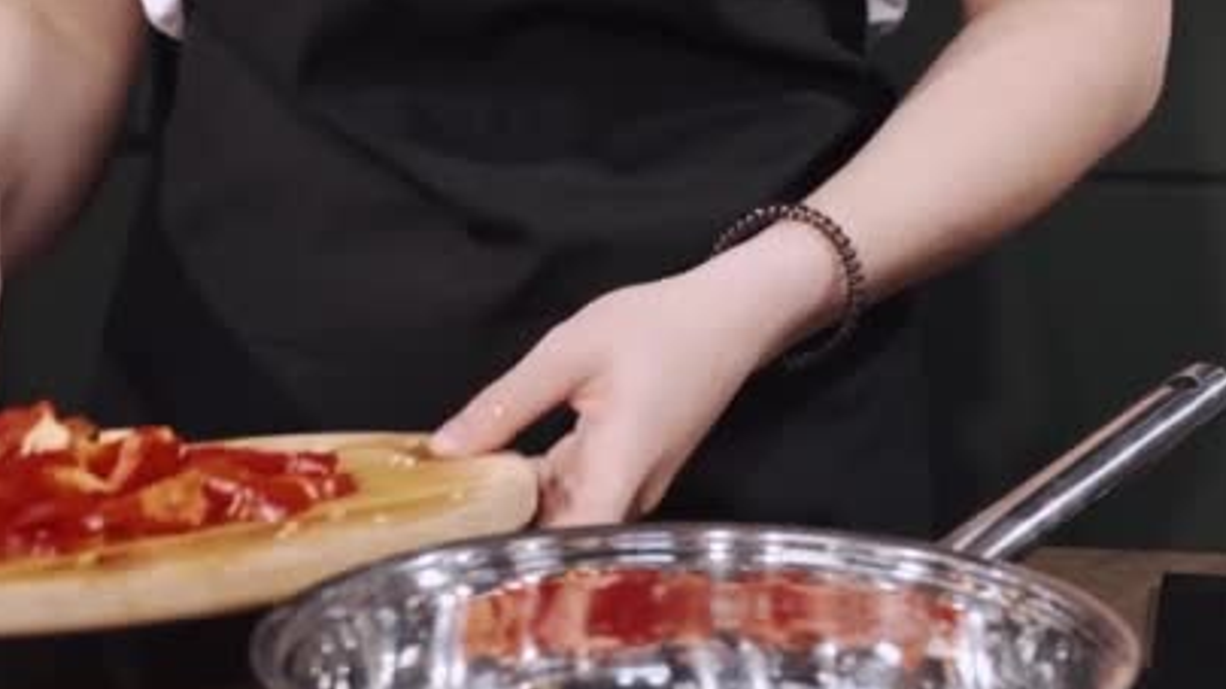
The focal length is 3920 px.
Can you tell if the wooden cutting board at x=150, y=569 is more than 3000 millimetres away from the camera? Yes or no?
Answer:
No
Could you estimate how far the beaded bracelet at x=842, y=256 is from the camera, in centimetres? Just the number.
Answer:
155.1
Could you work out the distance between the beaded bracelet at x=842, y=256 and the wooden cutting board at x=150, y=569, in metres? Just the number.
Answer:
0.354
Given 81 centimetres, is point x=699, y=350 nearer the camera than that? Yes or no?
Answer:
No
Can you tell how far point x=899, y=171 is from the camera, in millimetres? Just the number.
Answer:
1571
